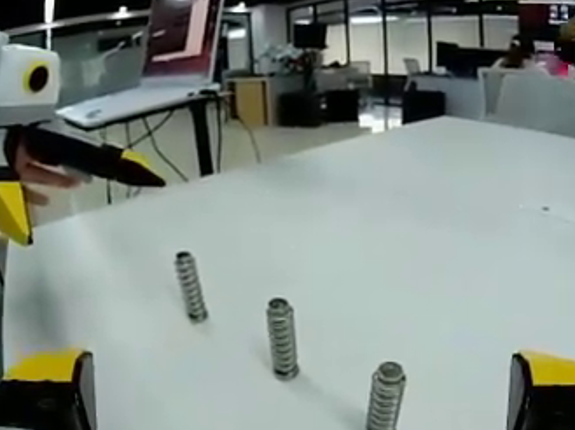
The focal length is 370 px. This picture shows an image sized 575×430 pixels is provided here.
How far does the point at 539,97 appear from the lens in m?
0.915

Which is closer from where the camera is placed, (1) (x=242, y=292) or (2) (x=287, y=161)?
(1) (x=242, y=292)

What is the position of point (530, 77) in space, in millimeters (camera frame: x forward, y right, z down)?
(929, 771, -425)

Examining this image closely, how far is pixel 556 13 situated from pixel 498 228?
3454 millimetres

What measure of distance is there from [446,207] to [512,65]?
95.26 inches

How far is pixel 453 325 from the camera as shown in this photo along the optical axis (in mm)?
249

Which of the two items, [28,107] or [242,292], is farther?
[242,292]

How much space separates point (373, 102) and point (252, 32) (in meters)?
2.193

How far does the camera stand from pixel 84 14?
4588 millimetres

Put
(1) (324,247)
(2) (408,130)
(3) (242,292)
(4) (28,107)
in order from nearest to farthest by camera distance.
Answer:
1. (4) (28,107)
2. (3) (242,292)
3. (1) (324,247)
4. (2) (408,130)

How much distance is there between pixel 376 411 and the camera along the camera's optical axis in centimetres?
15.8

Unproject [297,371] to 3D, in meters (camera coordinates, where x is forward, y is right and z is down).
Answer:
(0.225, 0.007, 0.102)

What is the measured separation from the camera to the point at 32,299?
30.4cm

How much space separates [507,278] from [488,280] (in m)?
0.020

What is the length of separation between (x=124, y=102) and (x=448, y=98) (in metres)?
4.541

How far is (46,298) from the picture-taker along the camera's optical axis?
31.0 cm

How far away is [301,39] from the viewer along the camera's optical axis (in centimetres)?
477.6

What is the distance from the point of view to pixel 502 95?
1.035 m

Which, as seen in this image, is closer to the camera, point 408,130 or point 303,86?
point 408,130

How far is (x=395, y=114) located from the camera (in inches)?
200.04

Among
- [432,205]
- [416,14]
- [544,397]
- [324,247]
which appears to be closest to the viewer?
[544,397]

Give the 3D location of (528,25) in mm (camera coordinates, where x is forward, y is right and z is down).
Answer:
(2610, 2287, -1764)

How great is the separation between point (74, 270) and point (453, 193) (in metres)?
0.505
